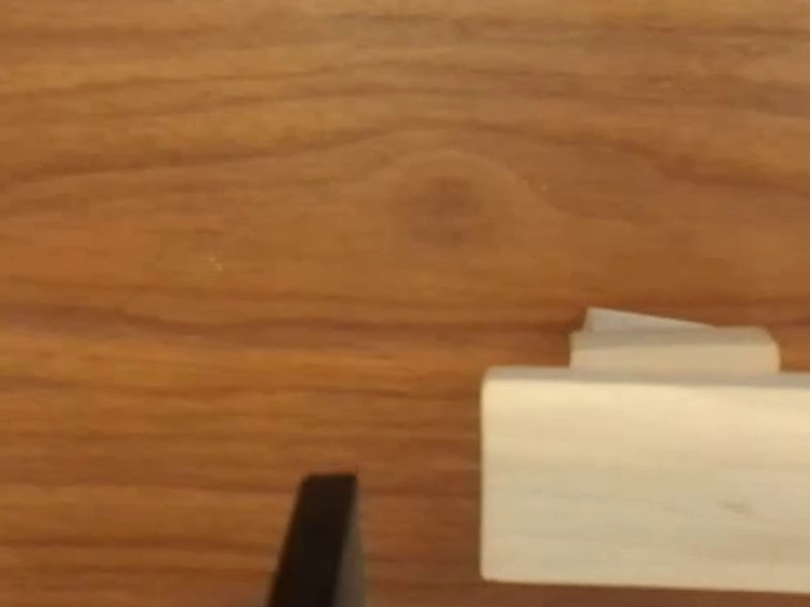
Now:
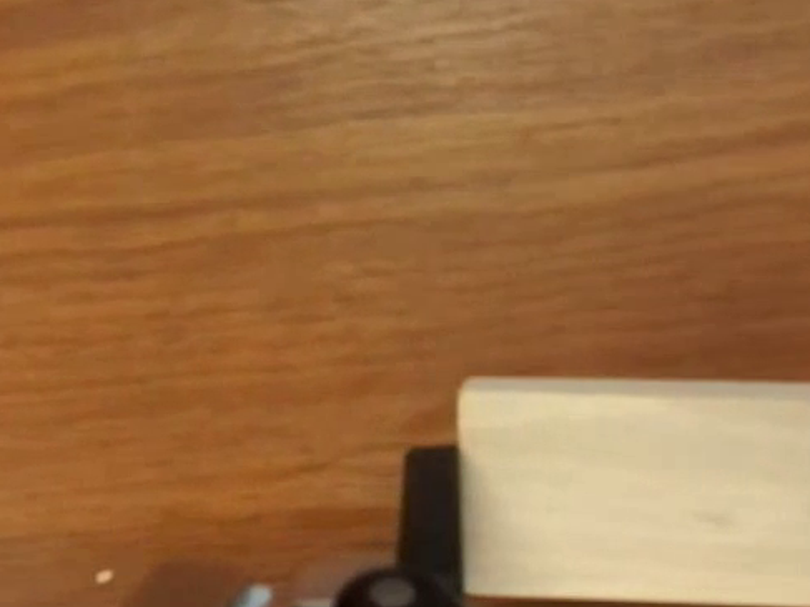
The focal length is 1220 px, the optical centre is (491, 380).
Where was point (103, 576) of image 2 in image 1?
out of view
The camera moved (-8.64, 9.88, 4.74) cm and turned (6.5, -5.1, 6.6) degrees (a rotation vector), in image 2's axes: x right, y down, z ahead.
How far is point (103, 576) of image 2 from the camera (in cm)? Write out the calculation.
In image 1: out of view, so can't triangulate
Estimated depth ≈ 20.7 cm
